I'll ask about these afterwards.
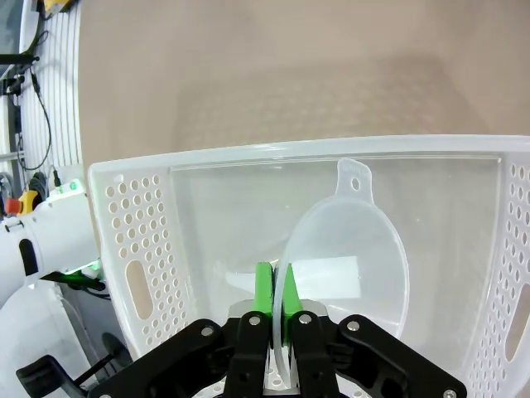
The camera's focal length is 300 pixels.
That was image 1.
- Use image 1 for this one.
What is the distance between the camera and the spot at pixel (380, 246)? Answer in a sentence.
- Along the camera's viewing axis, the spot at pixel (380, 246) is 199 mm out.
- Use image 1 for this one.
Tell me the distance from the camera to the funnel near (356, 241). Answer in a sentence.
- The range from the camera to the funnel near (356, 241) is 204 mm.
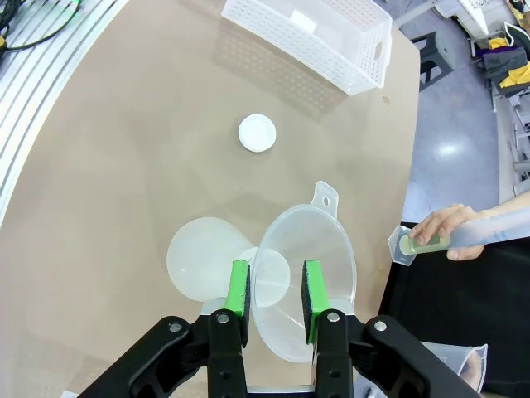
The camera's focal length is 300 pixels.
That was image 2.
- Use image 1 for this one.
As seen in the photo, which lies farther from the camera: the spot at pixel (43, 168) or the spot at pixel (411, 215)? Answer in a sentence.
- Depth comparison of the spot at pixel (43, 168) and the spot at pixel (411, 215): the farther is the spot at pixel (43, 168).
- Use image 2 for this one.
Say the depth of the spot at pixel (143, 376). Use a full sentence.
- The distance from the camera to the spot at pixel (143, 376) comes out to 78 mm.
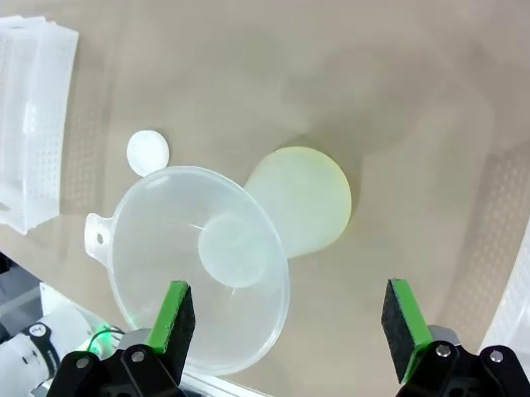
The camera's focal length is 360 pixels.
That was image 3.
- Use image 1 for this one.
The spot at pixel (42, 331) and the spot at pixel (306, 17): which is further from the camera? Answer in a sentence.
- Given the spot at pixel (42, 331) and the spot at pixel (306, 17), the farther one from the lens is the spot at pixel (42, 331).
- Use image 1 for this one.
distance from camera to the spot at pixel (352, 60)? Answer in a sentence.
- Relative to the camera, the spot at pixel (352, 60) sits at a depth of 177 mm.
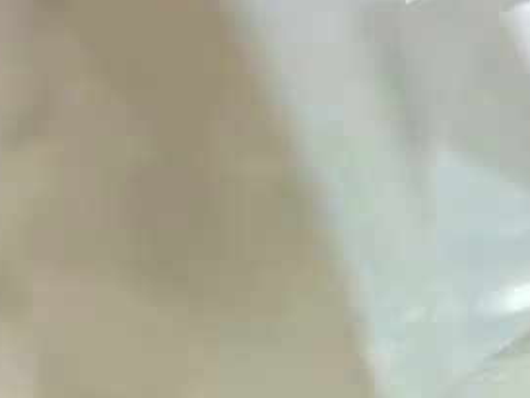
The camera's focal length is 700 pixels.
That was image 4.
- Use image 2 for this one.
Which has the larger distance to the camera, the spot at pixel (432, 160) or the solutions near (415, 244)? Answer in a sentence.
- Of the spot at pixel (432, 160) and the solutions near (415, 244), the camera is farther from the spot at pixel (432, 160).
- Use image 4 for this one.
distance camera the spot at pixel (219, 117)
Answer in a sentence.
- The spot at pixel (219, 117) lies at roughly 375 mm from the camera.
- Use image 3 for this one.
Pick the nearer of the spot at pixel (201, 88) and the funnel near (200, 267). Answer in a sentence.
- Of the spot at pixel (201, 88) and the funnel near (200, 267), the one in front from the camera's view is the funnel near (200, 267).
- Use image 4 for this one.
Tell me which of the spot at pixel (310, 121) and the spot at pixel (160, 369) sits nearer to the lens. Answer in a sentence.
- Looking at the spot at pixel (310, 121) and the spot at pixel (160, 369), what sits nearer the lens is the spot at pixel (310, 121).
